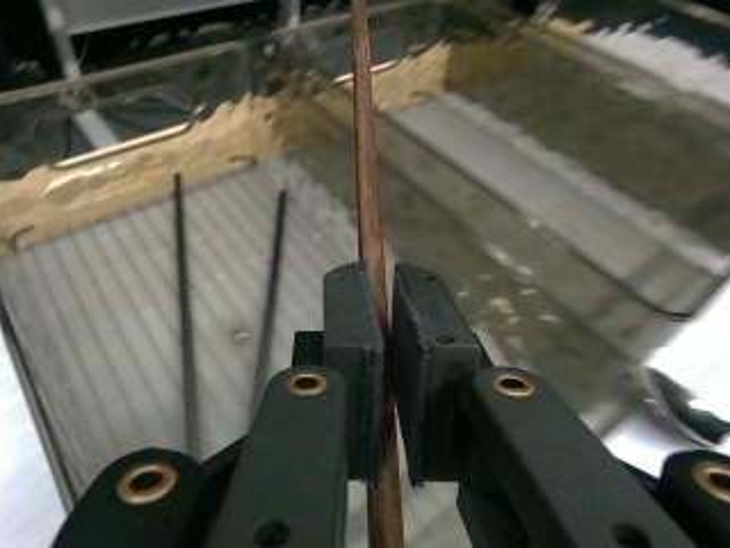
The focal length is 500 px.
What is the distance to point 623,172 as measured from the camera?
332 millimetres

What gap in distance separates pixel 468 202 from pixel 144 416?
16.7 centimetres

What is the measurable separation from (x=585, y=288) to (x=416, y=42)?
261 millimetres

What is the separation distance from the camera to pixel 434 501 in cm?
19.6

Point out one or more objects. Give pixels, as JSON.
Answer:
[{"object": "brown chopstick", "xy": [366, 160]}]

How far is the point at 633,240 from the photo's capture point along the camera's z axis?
31.8 cm

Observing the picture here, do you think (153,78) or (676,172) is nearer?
(153,78)

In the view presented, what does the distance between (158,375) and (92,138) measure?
0.450 ft

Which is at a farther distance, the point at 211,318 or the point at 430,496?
the point at 211,318

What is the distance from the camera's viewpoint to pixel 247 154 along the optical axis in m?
0.32

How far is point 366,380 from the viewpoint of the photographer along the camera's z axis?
7.7 cm

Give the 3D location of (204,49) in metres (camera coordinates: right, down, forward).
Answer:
(-0.088, -0.122, 0.264)

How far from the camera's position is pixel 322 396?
2.62 inches

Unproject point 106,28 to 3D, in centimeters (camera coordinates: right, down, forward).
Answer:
(-73.8, -69.9, 135.9)

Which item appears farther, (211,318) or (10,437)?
(211,318)

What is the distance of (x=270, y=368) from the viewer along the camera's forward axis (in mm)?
224

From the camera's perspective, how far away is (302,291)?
25.6 cm

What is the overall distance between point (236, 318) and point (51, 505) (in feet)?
0.34
